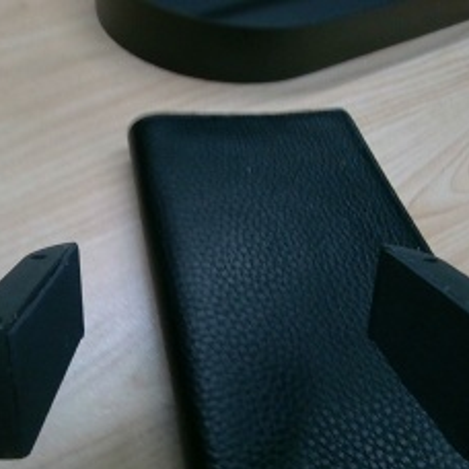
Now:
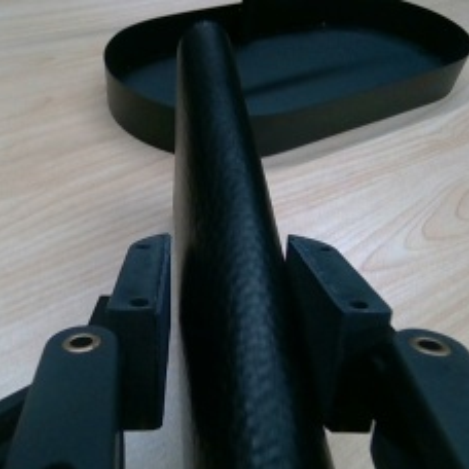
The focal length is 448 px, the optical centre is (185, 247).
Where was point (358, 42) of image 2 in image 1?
out of view
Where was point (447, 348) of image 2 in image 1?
on the gripper
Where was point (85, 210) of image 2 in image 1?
[78, 143]
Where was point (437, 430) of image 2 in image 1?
on the gripper
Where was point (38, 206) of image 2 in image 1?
[19, 138]
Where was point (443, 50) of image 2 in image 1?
out of view
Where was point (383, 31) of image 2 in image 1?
out of view
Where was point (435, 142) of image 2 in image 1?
out of view
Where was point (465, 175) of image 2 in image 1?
out of view
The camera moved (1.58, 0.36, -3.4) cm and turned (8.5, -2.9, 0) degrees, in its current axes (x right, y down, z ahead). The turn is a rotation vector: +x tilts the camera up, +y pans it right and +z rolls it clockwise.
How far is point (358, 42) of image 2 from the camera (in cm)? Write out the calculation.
Same point in image 1: out of view, so can't triangulate
Estimated depth: about 40.0 cm
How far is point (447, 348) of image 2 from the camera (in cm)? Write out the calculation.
Same point in image 1: it moves with the camera, so can't triangulate
Estimated depth: about 7.0 cm
